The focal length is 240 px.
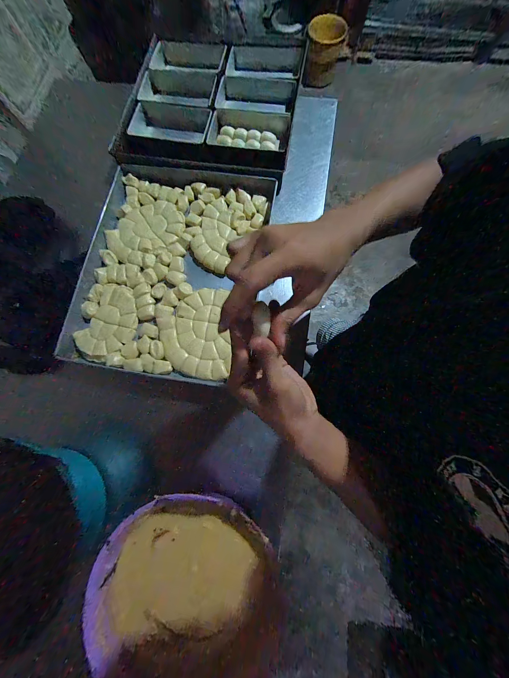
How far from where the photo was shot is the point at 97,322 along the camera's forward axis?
0.547m

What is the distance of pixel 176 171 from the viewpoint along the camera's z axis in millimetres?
598

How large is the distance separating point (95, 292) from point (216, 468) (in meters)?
0.488

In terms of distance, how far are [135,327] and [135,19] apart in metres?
0.906

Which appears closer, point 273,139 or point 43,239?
point 43,239

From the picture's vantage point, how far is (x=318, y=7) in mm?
578

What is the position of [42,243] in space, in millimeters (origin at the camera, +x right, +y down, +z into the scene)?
(-501, -226, 557)

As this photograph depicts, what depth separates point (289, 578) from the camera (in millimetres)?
290

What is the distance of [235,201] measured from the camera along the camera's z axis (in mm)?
597

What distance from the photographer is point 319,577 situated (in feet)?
0.959

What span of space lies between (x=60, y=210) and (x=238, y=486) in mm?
751

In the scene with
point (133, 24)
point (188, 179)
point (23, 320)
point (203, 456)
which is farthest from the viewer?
point (133, 24)

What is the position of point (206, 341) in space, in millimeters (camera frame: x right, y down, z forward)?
(-107, 5, 526)

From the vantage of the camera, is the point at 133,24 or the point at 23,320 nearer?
the point at 23,320

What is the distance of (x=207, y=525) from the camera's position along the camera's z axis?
0.423 metres

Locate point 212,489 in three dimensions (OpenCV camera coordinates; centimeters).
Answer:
(-6.7, 24.1, 37.6)

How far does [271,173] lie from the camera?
55.7 cm

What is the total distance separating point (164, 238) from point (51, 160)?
1.064 ft

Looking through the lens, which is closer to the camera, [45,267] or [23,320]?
[23,320]

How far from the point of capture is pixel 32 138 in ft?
1.776

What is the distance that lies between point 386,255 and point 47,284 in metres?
0.724

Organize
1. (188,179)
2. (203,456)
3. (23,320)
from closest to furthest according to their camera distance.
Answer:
(203,456) < (23,320) < (188,179)

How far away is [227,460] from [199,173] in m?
0.664
